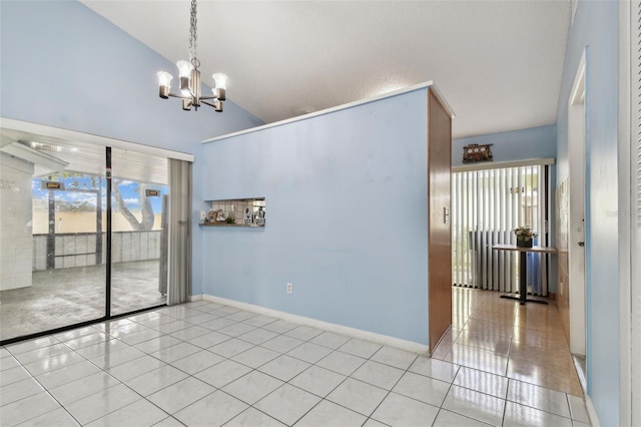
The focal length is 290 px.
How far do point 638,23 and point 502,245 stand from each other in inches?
184

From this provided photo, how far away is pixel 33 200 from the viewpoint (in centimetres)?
327

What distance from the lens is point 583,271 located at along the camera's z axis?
2.64 m

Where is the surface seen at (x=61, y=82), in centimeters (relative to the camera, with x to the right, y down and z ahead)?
(-295, -149, 331)

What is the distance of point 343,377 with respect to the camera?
2.36 metres

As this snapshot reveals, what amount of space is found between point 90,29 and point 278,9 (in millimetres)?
2367

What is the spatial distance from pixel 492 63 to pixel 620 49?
2.64 meters

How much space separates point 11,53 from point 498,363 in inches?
221

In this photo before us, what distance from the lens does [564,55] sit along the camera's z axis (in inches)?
126

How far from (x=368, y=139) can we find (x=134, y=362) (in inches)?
122

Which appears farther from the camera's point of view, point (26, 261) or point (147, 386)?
point (26, 261)

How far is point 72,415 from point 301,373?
5.11 feet

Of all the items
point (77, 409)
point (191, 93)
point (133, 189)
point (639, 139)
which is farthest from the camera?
point (133, 189)

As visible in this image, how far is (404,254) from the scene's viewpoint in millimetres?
2895

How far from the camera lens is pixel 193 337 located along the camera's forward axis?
3.18 m

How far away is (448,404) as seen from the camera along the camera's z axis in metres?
2.00

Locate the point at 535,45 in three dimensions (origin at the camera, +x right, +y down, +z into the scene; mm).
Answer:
(2298, -1795, 3104)

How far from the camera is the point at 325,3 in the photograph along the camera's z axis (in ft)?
10.0

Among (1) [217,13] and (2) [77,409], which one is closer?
(2) [77,409]

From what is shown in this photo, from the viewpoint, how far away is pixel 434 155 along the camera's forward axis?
2924mm

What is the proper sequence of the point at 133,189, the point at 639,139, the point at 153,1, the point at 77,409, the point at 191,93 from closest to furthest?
the point at 639,139, the point at 77,409, the point at 191,93, the point at 153,1, the point at 133,189

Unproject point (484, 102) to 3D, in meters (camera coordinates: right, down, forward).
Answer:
(2.43, -1.64, 4.31)

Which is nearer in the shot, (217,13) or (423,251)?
(423,251)
